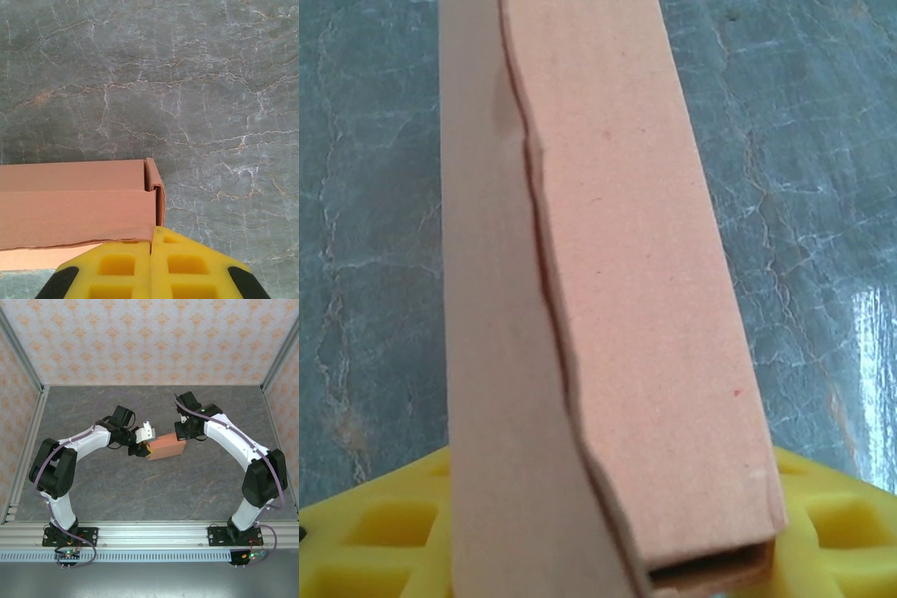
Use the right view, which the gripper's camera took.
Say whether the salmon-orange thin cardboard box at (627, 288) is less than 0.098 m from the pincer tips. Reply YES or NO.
YES.
